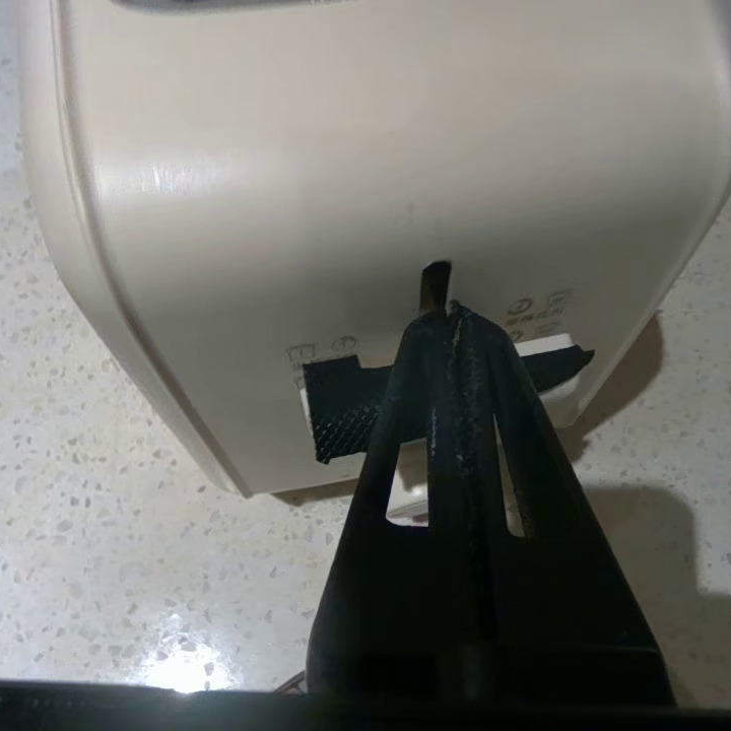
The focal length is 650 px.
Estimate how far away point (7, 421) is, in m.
0.250
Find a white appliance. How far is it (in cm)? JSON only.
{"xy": [293, 148], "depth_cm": 9.9}
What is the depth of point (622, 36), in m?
0.107
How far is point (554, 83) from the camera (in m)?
0.104
